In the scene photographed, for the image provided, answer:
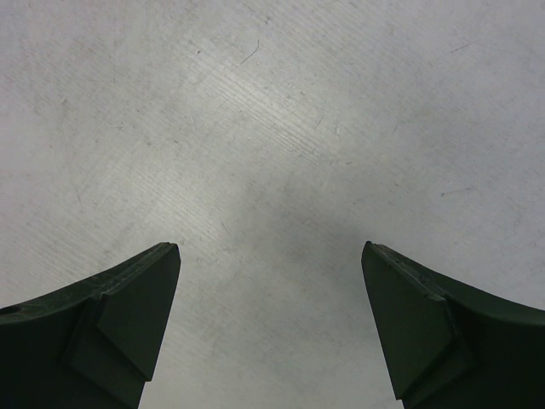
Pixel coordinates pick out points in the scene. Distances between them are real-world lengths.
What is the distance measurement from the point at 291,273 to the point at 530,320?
19.2 centimetres

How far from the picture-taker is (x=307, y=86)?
0.777 ft

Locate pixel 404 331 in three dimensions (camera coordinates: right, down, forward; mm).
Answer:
(41, 40, 103)

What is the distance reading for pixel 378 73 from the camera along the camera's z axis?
0.234 meters

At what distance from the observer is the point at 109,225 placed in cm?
25.3

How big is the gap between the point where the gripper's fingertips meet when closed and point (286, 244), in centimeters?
10.0

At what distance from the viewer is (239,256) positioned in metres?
0.250

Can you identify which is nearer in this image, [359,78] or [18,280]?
[359,78]

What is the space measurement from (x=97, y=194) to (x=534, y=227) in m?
0.321

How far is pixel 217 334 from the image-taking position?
0.256m

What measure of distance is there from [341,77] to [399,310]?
0.179 metres

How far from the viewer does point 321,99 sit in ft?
0.778

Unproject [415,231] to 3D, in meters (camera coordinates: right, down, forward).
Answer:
(0.105, 0.020, 0.242)

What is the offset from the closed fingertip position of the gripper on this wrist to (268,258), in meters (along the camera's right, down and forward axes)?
(0.001, 0.022, 0.100)

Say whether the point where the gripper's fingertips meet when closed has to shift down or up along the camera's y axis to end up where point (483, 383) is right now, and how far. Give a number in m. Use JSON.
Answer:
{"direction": "down", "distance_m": 0.017}

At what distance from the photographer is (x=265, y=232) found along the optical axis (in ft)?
0.813

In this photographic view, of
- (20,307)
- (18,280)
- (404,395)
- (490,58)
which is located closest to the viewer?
(20,307)

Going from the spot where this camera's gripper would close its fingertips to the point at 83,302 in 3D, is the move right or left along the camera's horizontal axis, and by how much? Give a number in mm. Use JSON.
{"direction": "left", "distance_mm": 41}

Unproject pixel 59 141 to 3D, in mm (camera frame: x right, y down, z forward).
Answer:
(-159, -46, 249)

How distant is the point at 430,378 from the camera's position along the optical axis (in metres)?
0.086

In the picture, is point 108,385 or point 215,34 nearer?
point 108,385

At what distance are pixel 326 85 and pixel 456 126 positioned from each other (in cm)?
9.6

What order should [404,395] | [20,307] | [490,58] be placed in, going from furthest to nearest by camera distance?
1. [490,58]
2. [404,395]
3. [20,307]

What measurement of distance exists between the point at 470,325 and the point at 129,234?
0.236m

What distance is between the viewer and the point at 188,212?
249mm

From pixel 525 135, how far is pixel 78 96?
12.70 inches
